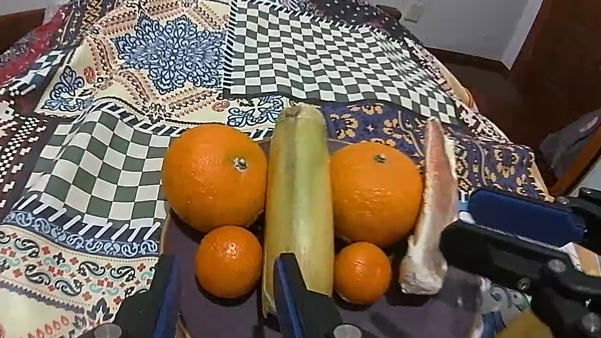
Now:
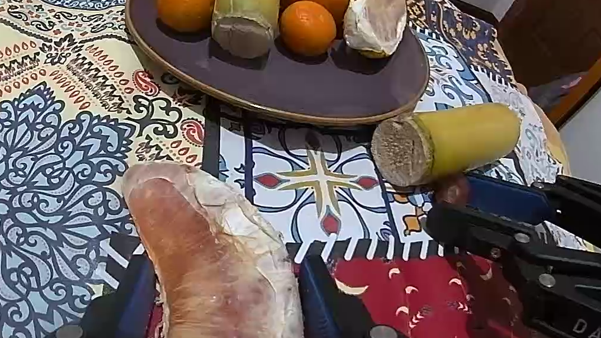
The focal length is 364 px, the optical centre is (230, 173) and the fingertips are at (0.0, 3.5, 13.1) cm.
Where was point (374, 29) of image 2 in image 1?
[430, 270]
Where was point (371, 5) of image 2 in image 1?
[430, 241]
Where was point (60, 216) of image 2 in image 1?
out of view
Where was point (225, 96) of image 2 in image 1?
out of view
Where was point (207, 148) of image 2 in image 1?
out of view
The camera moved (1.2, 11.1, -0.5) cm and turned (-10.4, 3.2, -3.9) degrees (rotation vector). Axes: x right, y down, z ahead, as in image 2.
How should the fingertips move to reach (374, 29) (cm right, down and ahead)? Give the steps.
In image 1: (430, 270)
Lens distortion: too large to triangulate
Estimated depth ≈ 19.1 cm
Right of the camera ≈ 8.5 cm
Down from the camera ≈ -8.4 cm
Offset = (right, down, depth) - fingertips = (8.5, -8.4, 19.1) - (0.0, 3.5, 13.1) = (8.5, -11.9, 6.0) cm
Between the fingers? no
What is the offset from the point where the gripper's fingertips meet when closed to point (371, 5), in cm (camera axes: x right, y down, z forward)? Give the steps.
In image 1: (430, 241)
Lens distortion: too large to triangulate
Estimated depth ≈ 18.8 cm
Right of the camera ≈ 8.4 cm
Down from the camera ≈ -10.0 cm
Offset = (right, down, depth) - fingertips = (8.4, -10.0, 18.8) - (0.0, 3.5, 13.1) = (8.4, -13.5, 5.7) cm
Between the fingers? no
